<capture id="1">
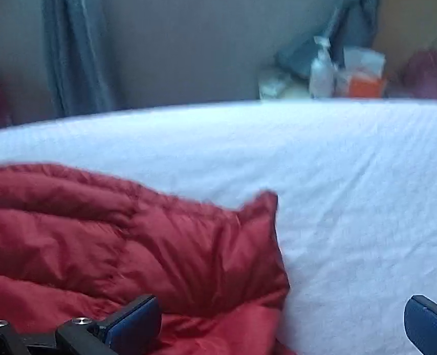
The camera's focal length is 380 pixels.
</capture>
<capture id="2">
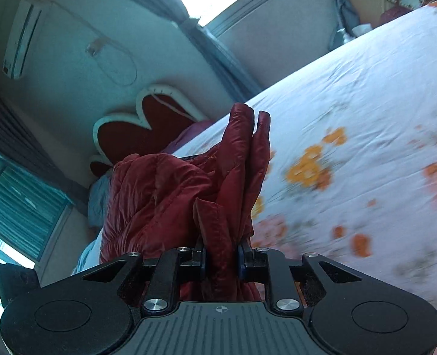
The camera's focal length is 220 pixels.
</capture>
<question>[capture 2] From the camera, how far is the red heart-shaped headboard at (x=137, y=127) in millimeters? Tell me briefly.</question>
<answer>I'd say 1635 millimetres.</answer>
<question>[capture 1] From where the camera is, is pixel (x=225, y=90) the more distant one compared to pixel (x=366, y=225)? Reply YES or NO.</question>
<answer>YES</answer>
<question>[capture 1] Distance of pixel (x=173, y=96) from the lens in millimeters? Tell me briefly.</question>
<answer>1208 millimetres.</answer>
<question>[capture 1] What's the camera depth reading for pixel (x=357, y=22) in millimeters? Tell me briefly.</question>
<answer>The camera is 935 millimetres from pixel (x=357, y=22).</answer>
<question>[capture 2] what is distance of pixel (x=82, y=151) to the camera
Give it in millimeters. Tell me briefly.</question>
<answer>Somewhere near 1940 millimetres.</answer>
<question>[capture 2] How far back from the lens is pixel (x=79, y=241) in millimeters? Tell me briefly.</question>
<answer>Pixel (x=79, y=241) sits about 1705 millimetres away.</answer>
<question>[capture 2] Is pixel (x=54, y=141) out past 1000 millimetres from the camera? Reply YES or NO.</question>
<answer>YES</answer>
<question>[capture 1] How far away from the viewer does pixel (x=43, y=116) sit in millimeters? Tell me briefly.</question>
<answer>Looks like 1226 millimetres.</answer>
